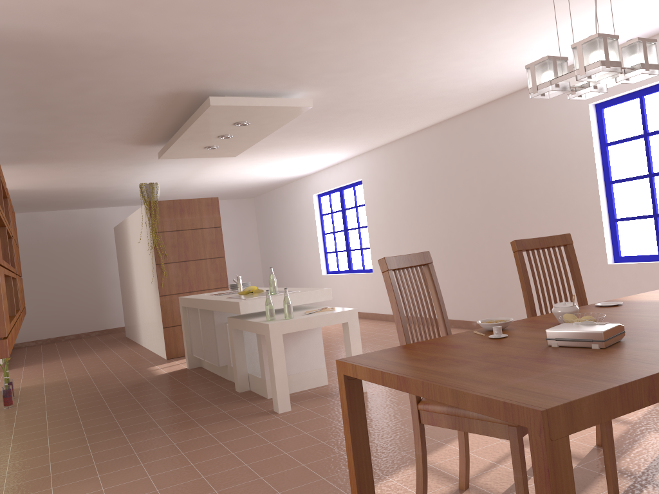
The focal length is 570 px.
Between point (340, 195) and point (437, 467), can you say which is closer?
point (437, 467)

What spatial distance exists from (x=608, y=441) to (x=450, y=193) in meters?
4.80

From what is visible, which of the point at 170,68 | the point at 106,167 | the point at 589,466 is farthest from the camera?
the point at 106,167

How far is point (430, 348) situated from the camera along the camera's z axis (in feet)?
6.44

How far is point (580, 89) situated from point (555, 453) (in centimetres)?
146

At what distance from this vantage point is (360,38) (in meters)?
3.81

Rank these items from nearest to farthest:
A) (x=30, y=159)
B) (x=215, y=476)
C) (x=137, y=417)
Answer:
(x=215, y=476)
(x=137, y=417)
(x=30, y=159)

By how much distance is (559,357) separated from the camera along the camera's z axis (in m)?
1.61

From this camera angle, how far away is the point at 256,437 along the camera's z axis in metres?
3.60

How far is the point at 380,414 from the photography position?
12.4ft

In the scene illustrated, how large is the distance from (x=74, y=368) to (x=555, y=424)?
288 inches

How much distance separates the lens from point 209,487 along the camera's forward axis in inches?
113

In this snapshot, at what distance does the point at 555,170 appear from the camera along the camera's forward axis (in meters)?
5.46

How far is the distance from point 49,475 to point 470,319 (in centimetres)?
477

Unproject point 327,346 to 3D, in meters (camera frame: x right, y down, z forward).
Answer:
(-0.02, 1.17, 6.73)

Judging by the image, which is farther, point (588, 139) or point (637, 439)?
point (588, 139)

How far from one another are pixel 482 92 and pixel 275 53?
2581mm

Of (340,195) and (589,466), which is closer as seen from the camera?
(589,466)

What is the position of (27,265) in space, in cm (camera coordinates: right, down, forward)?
(-564, 36, 1067)

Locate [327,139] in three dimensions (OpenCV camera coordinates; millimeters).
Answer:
(-20, -1339, 7090)

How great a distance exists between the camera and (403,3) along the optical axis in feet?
10.9

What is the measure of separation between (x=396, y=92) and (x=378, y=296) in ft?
12.8

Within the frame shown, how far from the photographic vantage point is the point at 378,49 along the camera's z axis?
4070 millimetres
